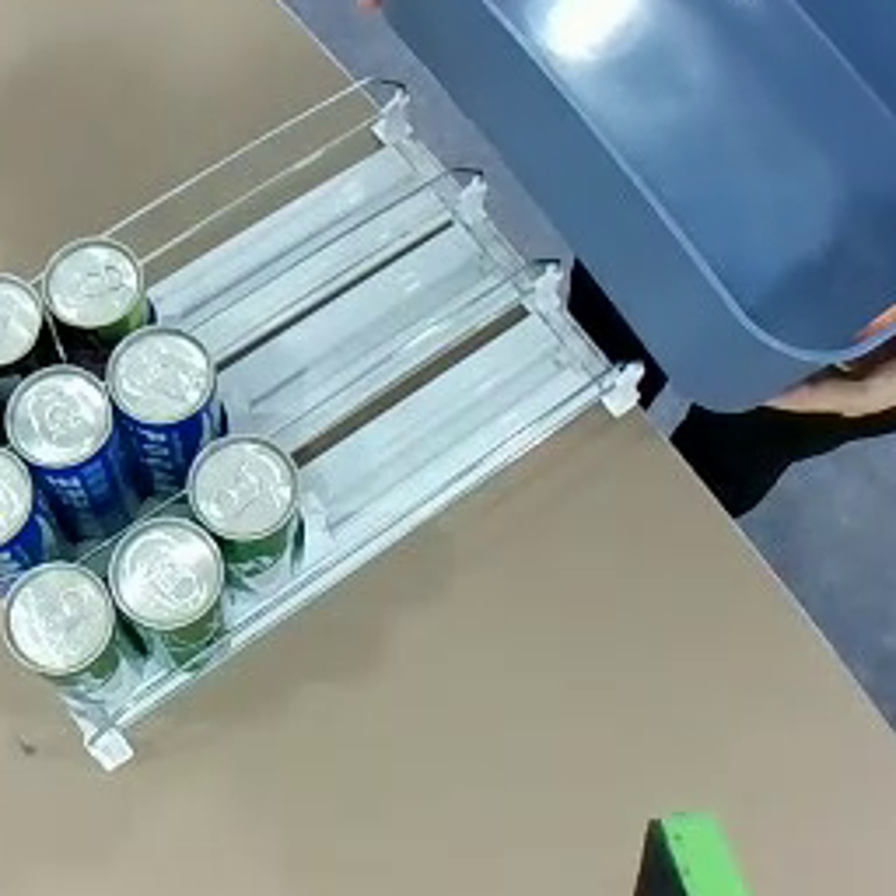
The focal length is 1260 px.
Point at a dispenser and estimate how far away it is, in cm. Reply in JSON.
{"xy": [386, 295], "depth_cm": 75.6}
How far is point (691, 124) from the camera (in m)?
0.54
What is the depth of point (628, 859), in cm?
66.0
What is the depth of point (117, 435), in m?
0.61
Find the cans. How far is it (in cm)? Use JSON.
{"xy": [78, 498], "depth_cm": 60.7}
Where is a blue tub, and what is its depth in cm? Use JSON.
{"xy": [698, 50], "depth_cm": 54.4}
